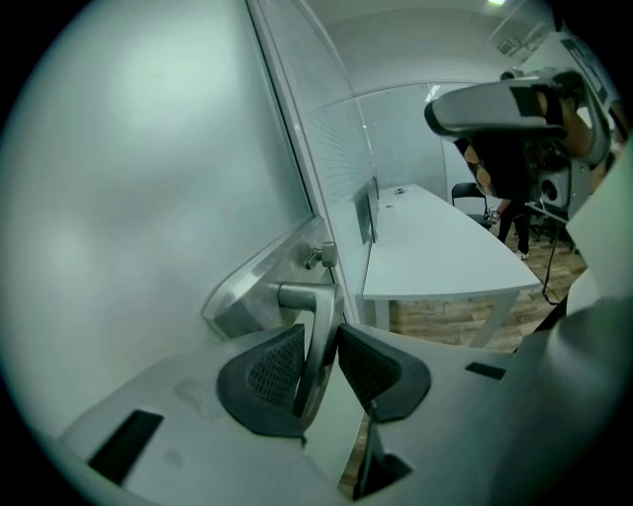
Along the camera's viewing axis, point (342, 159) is 0.496 m out.
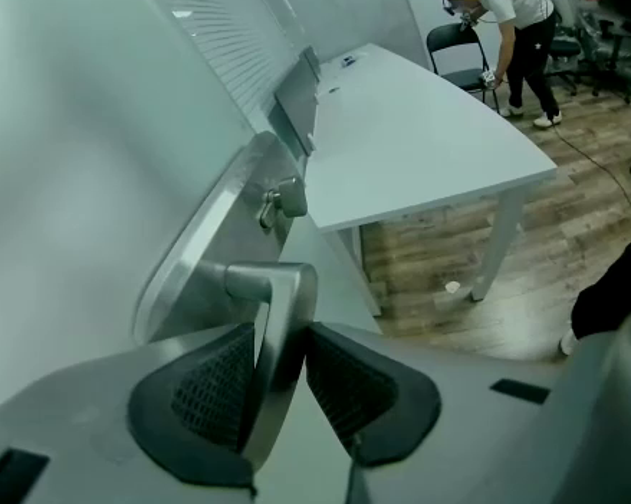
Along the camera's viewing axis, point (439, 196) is 0.421 m out.
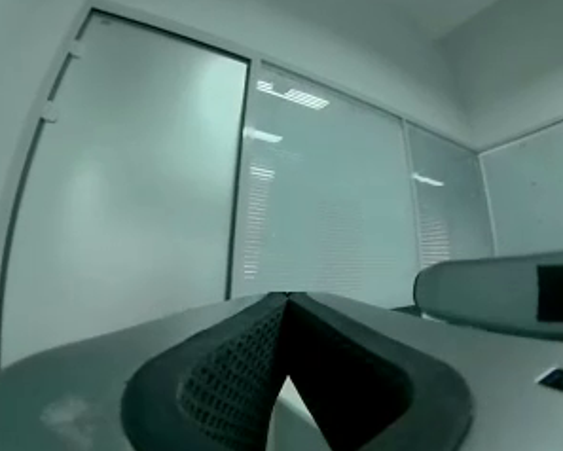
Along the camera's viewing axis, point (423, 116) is 2.223 m out.
